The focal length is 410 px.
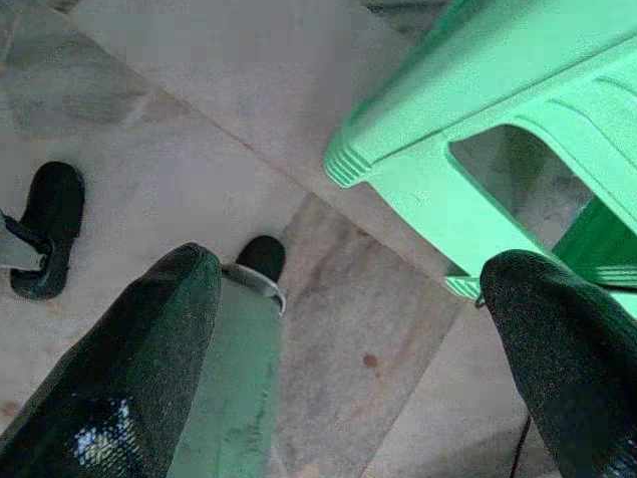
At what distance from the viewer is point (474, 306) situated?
26.17 inches

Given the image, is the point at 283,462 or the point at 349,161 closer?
the point at 349,161

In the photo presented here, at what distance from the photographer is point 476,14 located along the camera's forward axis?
0.250m

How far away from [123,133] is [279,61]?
10.13 inches

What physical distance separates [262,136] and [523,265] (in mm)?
576

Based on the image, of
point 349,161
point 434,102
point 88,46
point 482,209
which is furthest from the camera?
point 88,46

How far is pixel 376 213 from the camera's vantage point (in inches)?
25.41

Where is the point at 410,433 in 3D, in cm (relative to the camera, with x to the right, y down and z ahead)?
(15.0, 31.5, 66.0)

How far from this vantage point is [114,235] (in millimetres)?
608

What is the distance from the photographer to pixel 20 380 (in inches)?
23.68

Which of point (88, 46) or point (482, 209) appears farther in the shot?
point (88, 46)

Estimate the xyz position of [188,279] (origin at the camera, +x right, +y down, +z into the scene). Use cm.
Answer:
(-2.6, 0.8, 8.2)

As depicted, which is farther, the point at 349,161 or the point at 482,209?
the point at 349,161

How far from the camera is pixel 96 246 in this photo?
23.84 inches

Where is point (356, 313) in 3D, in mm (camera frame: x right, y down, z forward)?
(61, 119, 650)

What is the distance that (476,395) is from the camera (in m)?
0.671

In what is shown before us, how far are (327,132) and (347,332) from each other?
12.53 inches

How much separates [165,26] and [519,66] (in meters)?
0.556

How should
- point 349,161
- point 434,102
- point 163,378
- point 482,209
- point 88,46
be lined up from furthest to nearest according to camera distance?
1. point 88,46
2. point 349,161
3. point 482,209
4. point 434,102
5. point 163,378

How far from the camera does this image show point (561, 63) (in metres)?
0.197

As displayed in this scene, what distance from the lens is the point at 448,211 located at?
1.331 feet

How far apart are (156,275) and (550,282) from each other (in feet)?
0.252

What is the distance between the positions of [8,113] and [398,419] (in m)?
0.749
